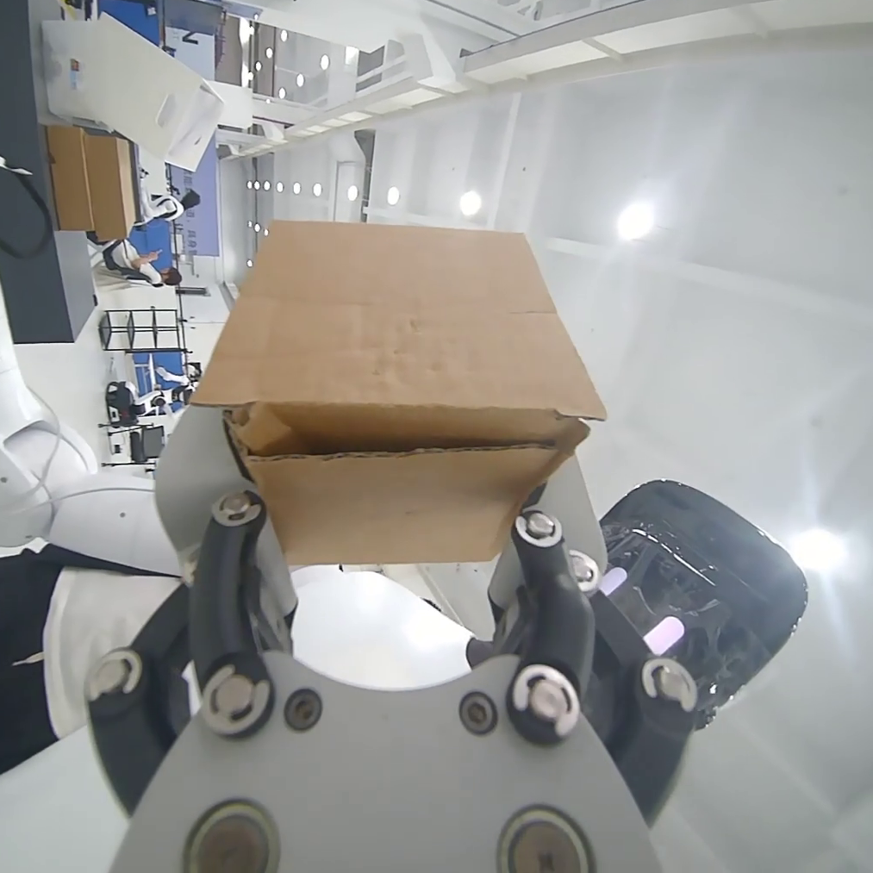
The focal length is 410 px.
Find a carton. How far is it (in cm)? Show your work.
Pixel: (396, 334)
Endpoints: (196, 392), (597, 392)
Size in pixels = 597 - 196 = 401 px
Physical size ≈ 8.1 cm
Distance from the camera = focal length * physical size / size in pixels = 410 * 8.1 / 401 = 8.3 cm
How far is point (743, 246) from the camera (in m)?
3.818
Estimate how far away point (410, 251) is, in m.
0.114
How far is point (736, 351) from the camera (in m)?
3.801
